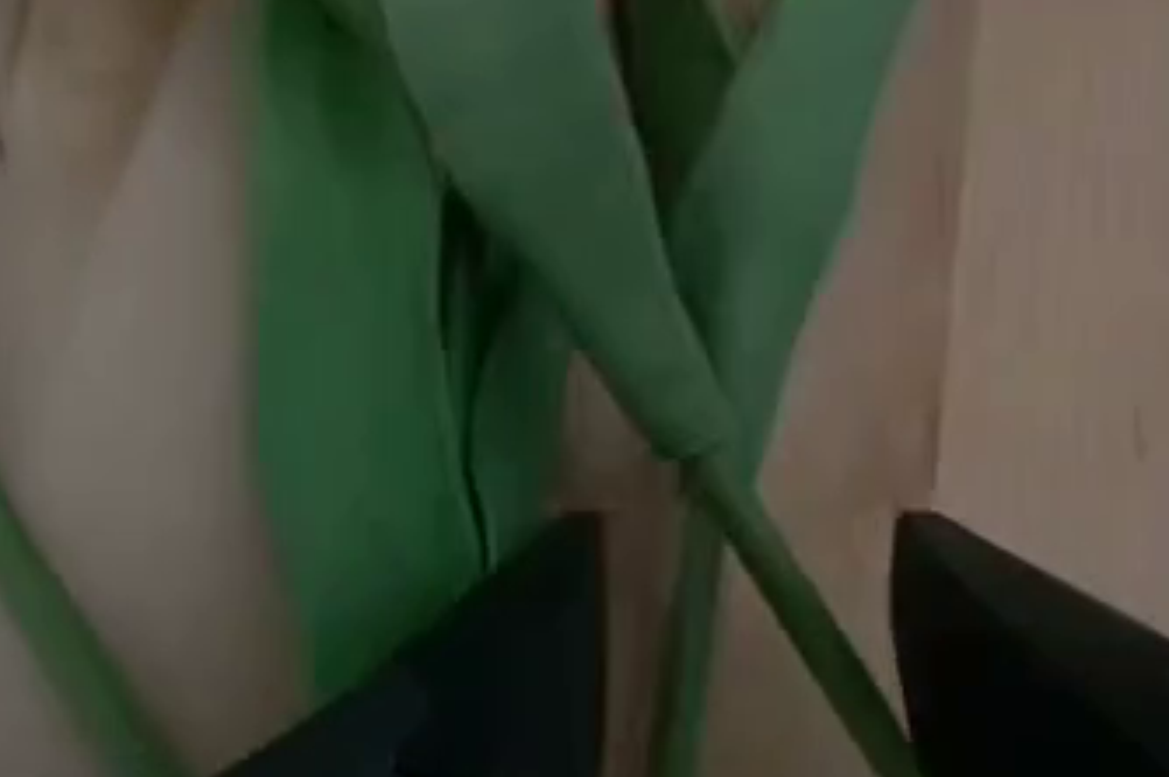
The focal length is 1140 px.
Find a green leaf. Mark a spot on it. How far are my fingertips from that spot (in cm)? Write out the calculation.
Where the fingertips would meet: pixel (763, 572), depth ≈ 11.0 cm
Green leaf: pixel (358, 463), depth ≈ 10.8 cm
Ahead = object depth − fingertip depth = 10.8 − 11.0 = -0.2 cm
Right of the fingertips ≈ -3.9 cm
Down from the fingertips ≈ -1.1 cm
Distance = √(ahead² + right² + down²) = √((-0.2)² + (-3.9)² + (-1.1)²) = 4.1 cm
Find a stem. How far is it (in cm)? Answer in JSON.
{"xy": [78, 666], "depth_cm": 10.0}
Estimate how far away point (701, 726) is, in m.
0.12
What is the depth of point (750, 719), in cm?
12.1
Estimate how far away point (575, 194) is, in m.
0.10
